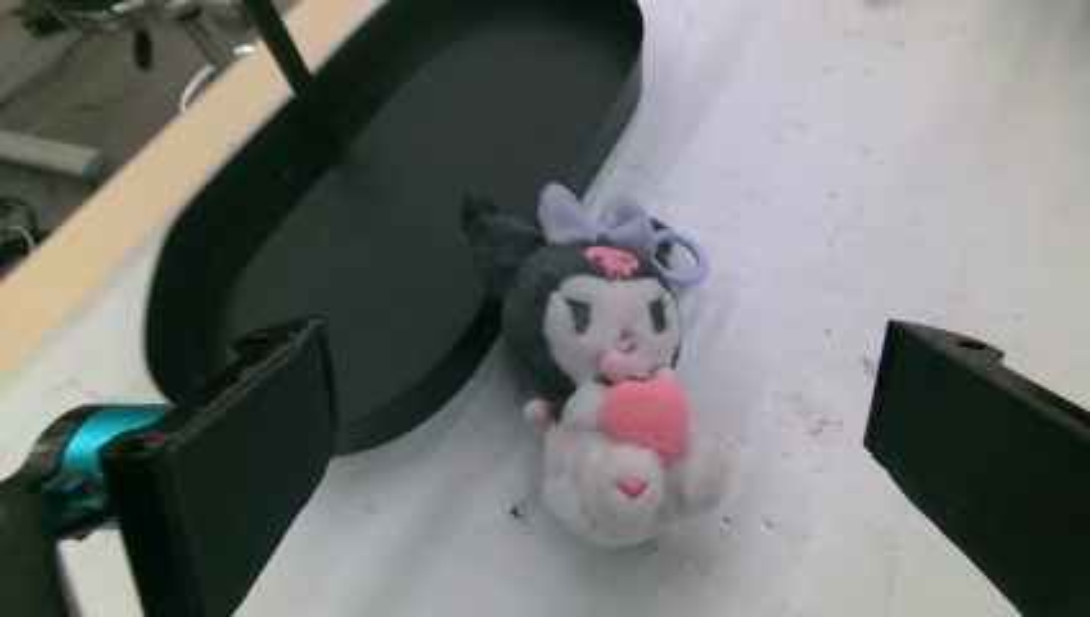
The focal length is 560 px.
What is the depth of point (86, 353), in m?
0.26
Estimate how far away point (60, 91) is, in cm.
142.7
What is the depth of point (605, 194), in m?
0.27
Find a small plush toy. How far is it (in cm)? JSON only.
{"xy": [579, 278], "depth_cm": 18.0}
